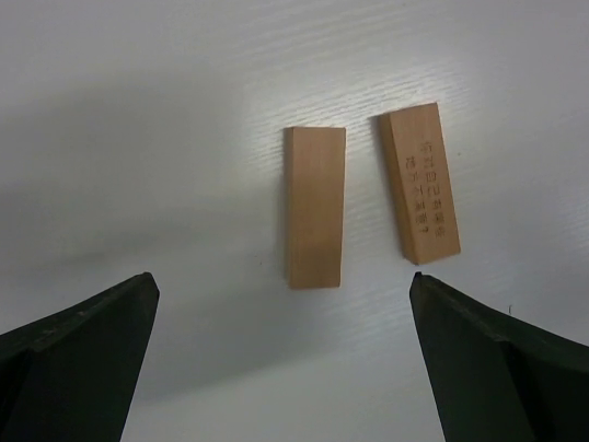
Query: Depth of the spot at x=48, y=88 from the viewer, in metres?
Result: Maybe 0.181 m.
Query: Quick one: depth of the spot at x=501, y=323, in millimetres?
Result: Around 94 mm.
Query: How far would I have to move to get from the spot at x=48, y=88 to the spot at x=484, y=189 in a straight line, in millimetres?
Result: My estimate is 211 mm.
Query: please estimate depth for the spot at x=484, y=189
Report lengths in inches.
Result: Roughly 8.8 in from the viewpoint.
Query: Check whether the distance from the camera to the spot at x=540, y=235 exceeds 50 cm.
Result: nope
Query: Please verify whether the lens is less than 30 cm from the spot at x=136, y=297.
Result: yep
